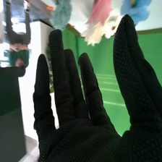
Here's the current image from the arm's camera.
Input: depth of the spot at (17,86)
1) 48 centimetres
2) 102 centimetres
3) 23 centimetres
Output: 1)
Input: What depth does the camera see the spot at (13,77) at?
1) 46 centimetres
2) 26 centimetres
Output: 1)
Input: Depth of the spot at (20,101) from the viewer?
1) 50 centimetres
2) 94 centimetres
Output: 1)
